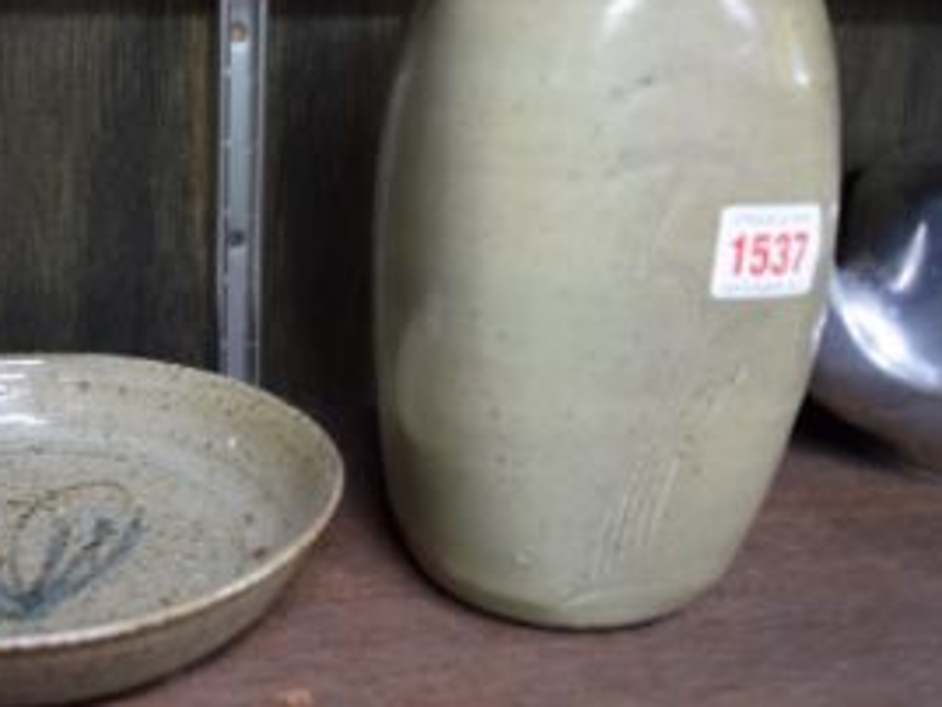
Input: Tell me which of the white label and the speckled glaze dish at <5, 526> sits nearer to the lens.
Output: white label
Input: Would the white label make it through a 79 millimetres-wide passage? Write 1 for yes and 0 for no.
Output: 1
Input: Estimate depth: the stoneware vase at <600, 236>. I need it in millimetres.
Output: 511
